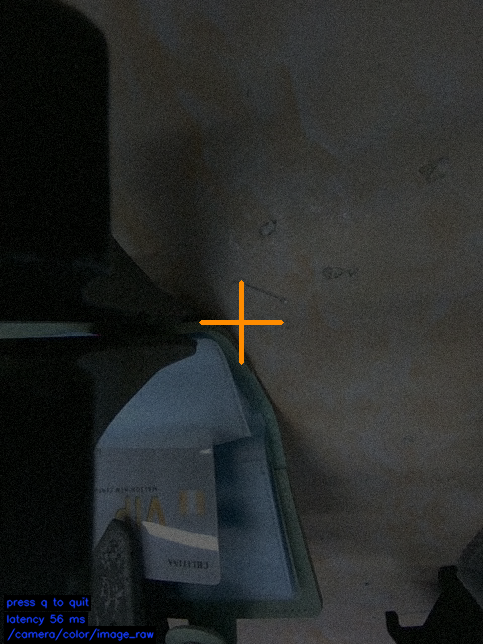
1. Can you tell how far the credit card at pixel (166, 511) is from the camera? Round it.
18cm
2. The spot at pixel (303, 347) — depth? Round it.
15cm
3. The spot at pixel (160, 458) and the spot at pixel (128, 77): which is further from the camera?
the spot at pixel (160, 458)
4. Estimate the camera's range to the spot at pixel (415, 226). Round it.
12cm
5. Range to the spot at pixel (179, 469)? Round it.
18cm
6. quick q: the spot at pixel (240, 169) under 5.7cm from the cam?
no
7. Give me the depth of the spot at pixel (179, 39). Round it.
11cm
